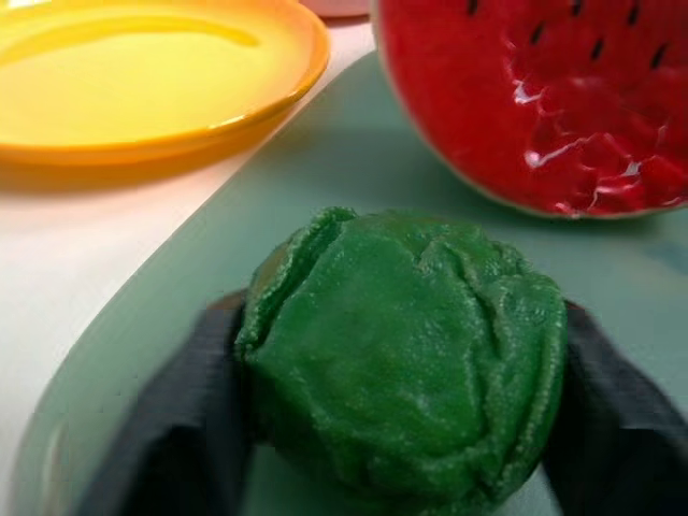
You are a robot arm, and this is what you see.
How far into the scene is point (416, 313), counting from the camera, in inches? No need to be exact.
about 3 inches
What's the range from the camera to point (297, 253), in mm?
about 76 millimeters
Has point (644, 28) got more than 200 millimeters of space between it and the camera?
no
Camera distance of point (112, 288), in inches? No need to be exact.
about 5 inches
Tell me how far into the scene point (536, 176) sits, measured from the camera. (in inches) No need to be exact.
about 6 inches
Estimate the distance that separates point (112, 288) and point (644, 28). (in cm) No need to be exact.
about 17 centimeters
